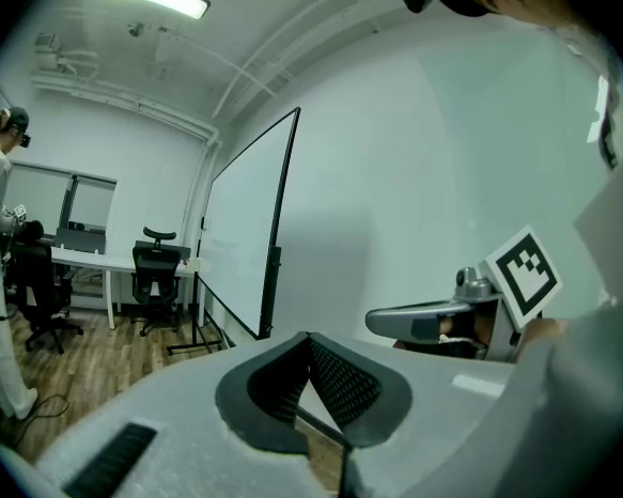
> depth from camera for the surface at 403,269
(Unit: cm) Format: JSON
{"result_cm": 65.3}
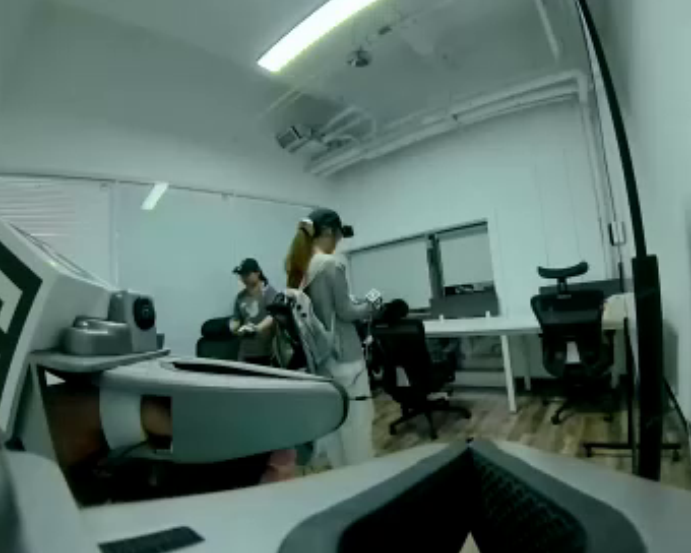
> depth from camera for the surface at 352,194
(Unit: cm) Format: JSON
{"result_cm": 435.5}
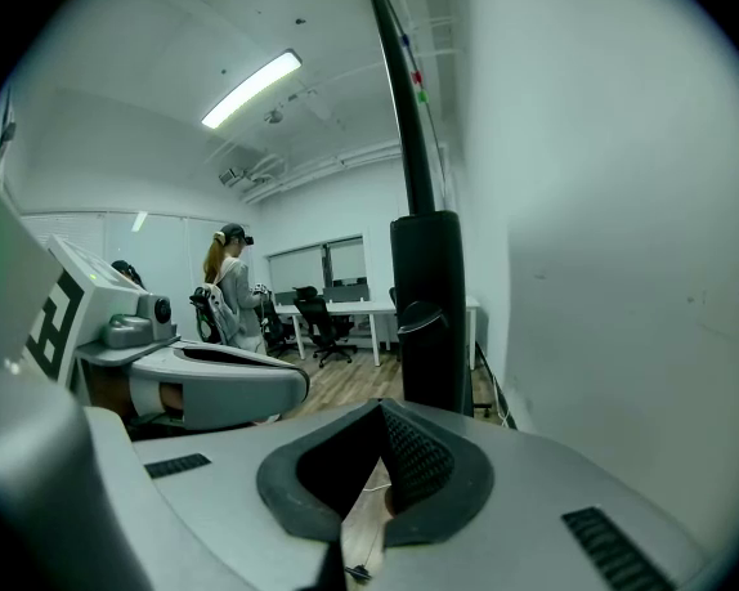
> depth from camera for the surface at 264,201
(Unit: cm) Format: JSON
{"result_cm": 357.1}
